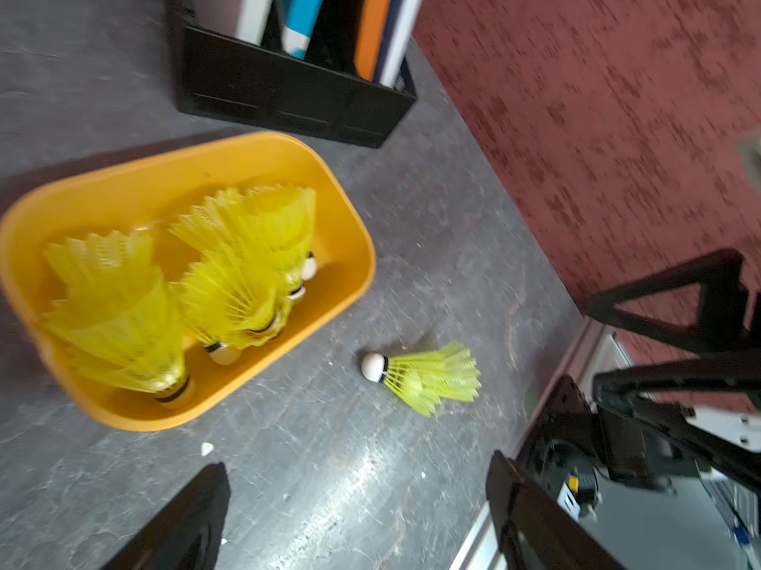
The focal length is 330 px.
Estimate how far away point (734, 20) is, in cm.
40.5
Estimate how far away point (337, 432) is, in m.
0.317
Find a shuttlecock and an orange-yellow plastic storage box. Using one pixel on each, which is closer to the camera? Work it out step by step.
Shuttlecock: pixel (426, 377), depth ≈ 34.1 cm
Orange-yellow plastic storage box: pixel (133, 196), depth ≈ 24.9 cm
Depths: 24.9 < 34.1
Closer to the camera: orange-yellow plastic storage box
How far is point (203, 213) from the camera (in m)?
0.259
